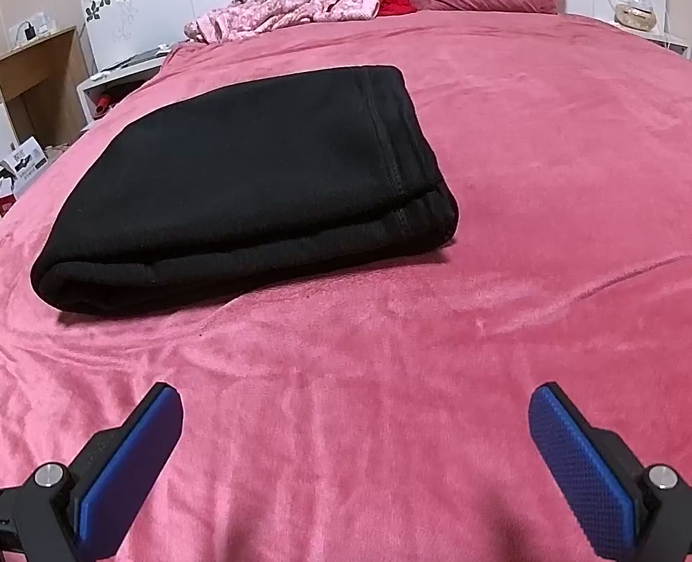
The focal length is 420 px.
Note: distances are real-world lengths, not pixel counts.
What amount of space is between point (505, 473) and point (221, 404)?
0.144 meters

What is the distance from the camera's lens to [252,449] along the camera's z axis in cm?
18.7

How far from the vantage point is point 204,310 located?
0.835ft

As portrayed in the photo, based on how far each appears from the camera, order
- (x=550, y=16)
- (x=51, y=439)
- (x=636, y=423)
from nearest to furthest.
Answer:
(x=636, y=423), (x=51, y=439), (x=550, y=16)

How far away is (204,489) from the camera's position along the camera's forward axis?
0.173 meters

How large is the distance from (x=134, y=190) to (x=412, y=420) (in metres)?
0.229

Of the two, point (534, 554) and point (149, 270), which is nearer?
point (534, 554)

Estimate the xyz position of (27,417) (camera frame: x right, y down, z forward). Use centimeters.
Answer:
(-20.7, 9.0, 20.2)

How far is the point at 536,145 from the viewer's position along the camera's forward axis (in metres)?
0.362

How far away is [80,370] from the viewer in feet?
0.750

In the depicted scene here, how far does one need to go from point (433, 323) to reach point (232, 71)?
738mm

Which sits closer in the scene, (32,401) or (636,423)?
(636,423)

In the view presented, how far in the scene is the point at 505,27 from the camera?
93.4 cm

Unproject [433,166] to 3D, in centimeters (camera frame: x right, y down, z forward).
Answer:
(4.9, -6.4, 22.6)

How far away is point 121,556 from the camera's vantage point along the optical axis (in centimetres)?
14.4

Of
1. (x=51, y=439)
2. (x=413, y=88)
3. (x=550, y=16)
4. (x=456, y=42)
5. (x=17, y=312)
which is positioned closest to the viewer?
(x=51, y=439)

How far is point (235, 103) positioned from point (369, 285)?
20.4 centimetres

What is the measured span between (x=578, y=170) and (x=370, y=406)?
11.05 inches

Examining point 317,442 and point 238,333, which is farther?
point 238,333

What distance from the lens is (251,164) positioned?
256 mm

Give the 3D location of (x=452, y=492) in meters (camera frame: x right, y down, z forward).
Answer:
(0.045, 0.091, 0.159)

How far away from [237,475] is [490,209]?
23.9 centimetres

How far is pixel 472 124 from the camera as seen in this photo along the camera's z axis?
0.407 m
